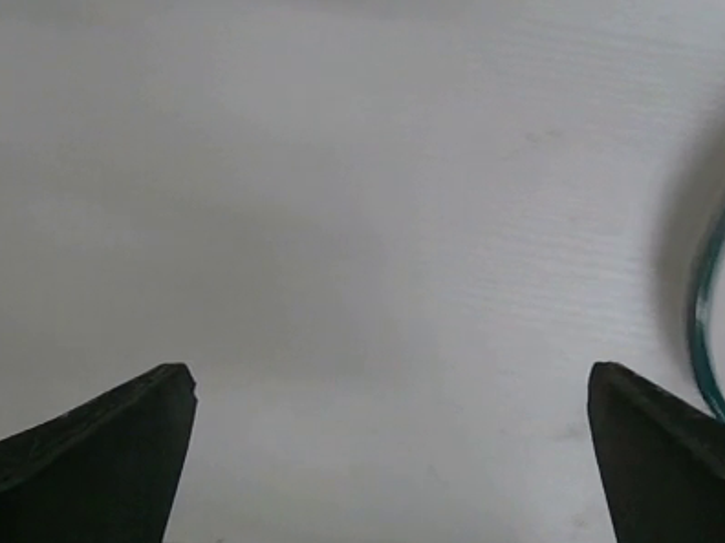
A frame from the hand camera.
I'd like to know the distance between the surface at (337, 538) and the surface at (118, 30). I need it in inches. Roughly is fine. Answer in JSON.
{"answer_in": 9}
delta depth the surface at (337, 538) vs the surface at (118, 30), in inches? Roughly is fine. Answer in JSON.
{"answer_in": 3}
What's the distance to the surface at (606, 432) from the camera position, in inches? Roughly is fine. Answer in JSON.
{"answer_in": 5}
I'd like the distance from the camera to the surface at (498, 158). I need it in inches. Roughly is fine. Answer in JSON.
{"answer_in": 10}
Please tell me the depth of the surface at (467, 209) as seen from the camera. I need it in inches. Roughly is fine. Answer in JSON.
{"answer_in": 10}
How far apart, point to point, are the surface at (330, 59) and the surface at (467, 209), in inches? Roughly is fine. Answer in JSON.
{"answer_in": 3}
